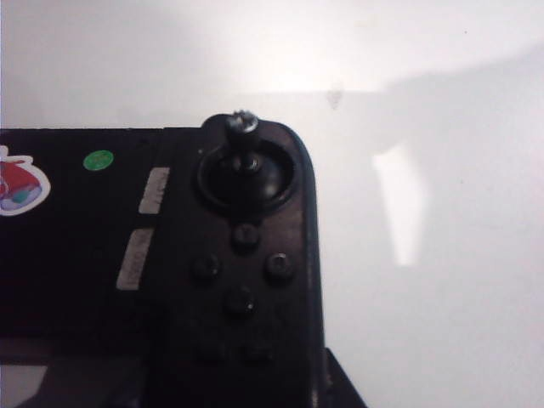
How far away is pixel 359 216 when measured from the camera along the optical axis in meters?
0.151

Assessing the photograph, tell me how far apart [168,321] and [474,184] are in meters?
0.132

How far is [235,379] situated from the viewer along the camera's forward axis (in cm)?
7.4

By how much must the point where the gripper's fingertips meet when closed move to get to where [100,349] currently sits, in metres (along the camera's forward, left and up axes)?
(0.000, 0.035, 0.001)

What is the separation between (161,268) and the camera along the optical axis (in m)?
0.091

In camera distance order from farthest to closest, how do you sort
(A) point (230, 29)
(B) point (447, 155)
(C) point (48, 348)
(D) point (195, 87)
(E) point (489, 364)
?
(A) point (230, 29) → (D) point (195, 87) → (B) point (447, 155) → (E) point (489, 364) → (C) point (48, 348)

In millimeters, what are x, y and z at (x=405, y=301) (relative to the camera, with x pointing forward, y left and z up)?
(134, -44, -34)

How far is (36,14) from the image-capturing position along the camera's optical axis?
0.721ft

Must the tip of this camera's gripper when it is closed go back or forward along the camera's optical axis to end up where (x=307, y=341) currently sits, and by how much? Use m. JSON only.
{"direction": "back", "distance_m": 0.018}

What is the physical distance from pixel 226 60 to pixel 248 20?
0.115 ft

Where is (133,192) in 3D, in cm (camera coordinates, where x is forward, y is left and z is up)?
(12.1, 4.5, 0.3)

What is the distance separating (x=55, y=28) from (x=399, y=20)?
189mm

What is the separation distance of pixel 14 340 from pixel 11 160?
0.215ft

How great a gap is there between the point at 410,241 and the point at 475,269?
0.024m

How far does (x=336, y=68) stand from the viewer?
196 mm

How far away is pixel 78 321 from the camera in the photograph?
9.5 centimetres

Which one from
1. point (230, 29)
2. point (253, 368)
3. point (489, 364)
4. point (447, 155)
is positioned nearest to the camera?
point (253, 368)

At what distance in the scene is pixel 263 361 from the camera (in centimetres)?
7.6

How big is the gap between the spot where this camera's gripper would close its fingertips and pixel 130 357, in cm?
2.8

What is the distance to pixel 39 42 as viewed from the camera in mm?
207

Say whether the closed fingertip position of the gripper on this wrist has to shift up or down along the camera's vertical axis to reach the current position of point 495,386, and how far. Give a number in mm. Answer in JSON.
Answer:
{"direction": "down", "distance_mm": 19}

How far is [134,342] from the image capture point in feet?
0.307

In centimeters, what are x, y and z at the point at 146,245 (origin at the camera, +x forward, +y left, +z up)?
(10.7, 3.6, -1.2)

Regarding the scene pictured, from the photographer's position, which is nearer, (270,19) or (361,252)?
(361,252)

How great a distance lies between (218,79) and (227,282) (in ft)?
0.436

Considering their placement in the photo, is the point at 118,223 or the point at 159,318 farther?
the point at 118,223

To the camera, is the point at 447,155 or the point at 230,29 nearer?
the point at 447,155
